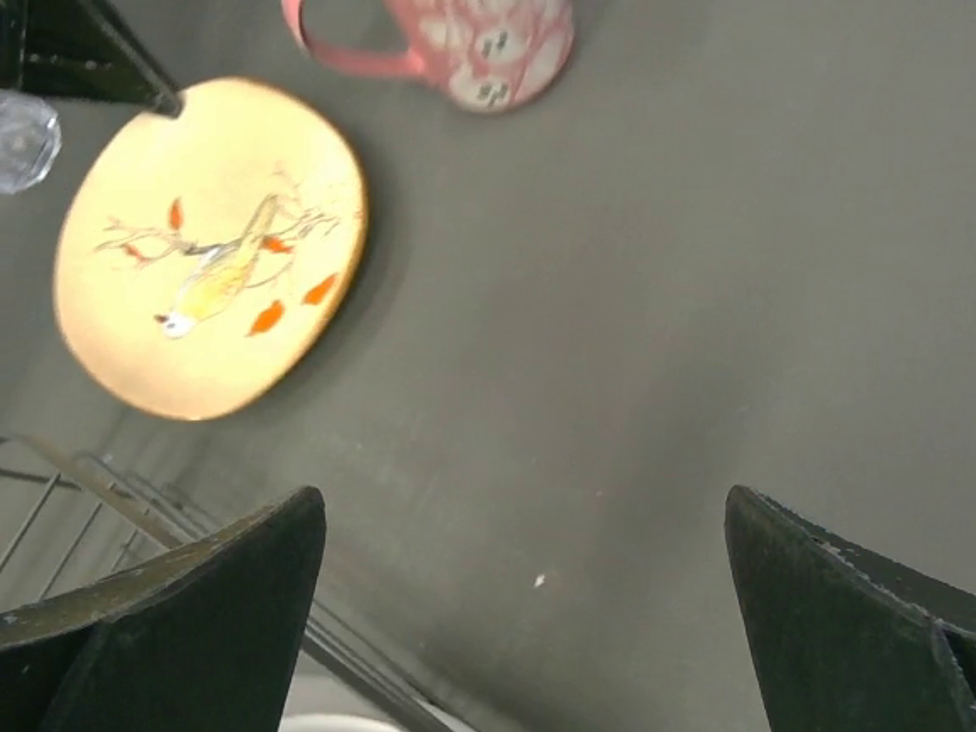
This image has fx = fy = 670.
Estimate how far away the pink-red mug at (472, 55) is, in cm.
34.5
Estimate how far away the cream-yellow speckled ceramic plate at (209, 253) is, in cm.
38.1
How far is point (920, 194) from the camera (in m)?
0.312
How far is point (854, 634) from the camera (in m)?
0.089
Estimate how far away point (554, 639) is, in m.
0.320
